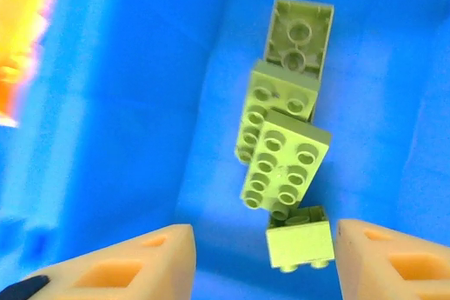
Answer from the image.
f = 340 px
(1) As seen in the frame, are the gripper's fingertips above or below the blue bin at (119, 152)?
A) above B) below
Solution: B
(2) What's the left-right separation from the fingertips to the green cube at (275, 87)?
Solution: Right 6 mm
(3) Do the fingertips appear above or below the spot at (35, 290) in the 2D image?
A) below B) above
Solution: B
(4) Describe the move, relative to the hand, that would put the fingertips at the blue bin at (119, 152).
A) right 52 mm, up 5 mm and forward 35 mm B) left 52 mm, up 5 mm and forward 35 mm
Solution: B
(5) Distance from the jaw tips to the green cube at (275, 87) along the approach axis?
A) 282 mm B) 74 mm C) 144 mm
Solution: B
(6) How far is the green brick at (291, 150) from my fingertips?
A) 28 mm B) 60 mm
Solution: B
